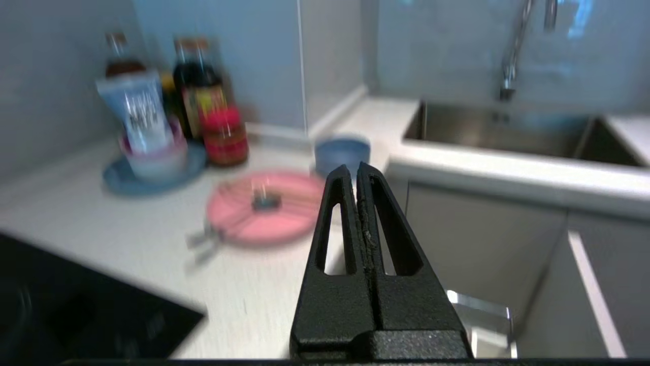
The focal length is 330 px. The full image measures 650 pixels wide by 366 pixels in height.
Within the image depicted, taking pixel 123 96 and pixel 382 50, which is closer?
pixel 123 96

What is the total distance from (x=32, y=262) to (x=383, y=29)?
3.840 ft

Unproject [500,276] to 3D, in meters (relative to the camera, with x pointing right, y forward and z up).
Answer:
(0.417, 0.767, -0.204)

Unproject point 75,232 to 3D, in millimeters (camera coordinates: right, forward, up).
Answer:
(-381, 512, -66)

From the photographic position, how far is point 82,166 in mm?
675

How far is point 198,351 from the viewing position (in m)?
0.343

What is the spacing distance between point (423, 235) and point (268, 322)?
0.511 meters

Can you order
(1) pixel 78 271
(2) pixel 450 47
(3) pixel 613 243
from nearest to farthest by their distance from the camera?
(1) pixel 78 271 → (3) pixel 613 243 → (2) pixel 450 47

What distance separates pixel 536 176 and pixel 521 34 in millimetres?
651

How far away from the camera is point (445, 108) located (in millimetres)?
1070

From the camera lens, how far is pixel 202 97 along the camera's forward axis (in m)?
0.673

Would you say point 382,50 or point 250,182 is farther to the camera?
point 382,50

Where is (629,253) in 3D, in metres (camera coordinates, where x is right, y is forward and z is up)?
(0.590, 0.627, -0.123)

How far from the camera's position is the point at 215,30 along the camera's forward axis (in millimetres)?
677

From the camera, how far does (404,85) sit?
4.105 feet

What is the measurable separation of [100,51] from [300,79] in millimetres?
413

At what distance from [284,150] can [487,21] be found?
824 millimetres

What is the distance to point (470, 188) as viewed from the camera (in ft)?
2.207

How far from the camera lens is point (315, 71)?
28.00 inches

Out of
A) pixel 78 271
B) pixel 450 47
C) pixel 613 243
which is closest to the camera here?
pixel 78 271

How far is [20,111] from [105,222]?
0.252m

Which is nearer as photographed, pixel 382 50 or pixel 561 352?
pixel 561 352

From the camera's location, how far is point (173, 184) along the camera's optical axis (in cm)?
61.0
